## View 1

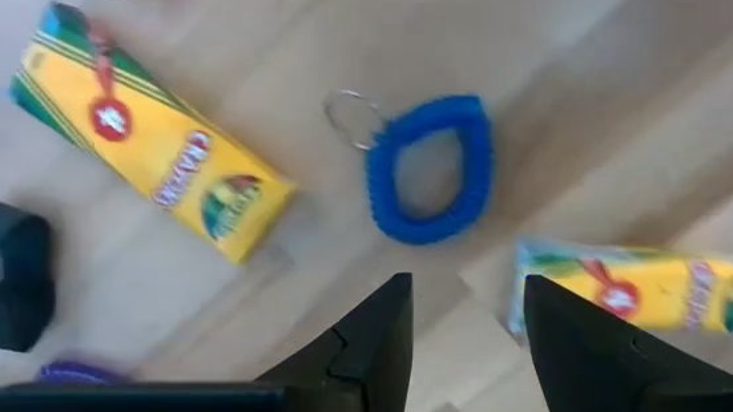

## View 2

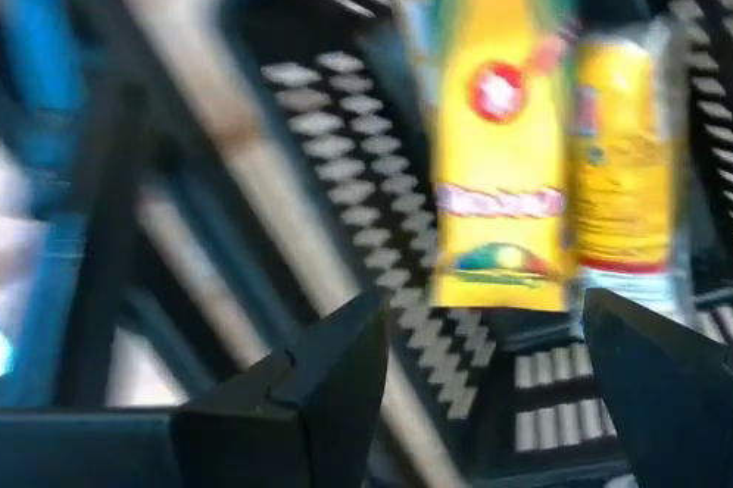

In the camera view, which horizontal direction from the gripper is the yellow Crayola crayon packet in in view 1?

Left.

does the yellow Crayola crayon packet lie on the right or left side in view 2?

Right.

